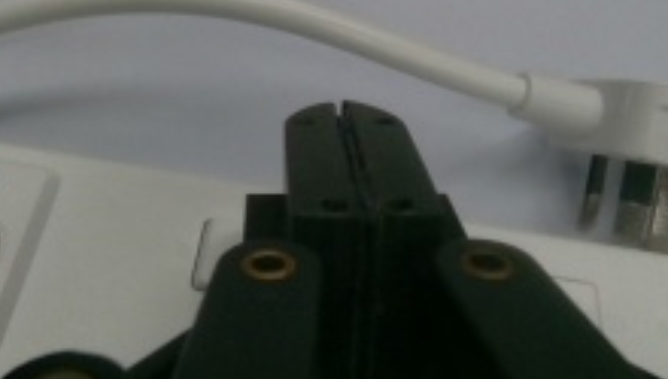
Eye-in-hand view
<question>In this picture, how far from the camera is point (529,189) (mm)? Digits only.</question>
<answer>169</answer>
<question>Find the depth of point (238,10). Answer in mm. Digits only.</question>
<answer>131</answer>
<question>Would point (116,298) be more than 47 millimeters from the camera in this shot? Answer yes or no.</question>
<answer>yes</answer>
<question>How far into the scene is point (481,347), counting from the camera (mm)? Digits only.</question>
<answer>64</answer>
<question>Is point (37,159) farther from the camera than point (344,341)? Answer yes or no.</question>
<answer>yes</answer>
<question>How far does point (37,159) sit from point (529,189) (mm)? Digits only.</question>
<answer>115</answer>
